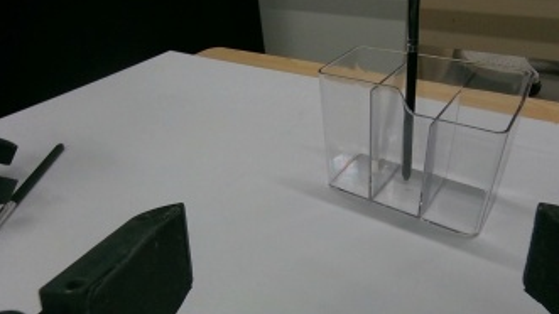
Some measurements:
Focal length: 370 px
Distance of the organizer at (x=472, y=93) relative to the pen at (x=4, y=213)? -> 39.2 centimetres
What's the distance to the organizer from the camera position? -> 25.7 centimetres
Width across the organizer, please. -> 12.7 centimetres
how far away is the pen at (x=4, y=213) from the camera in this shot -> 31.2 centimetres
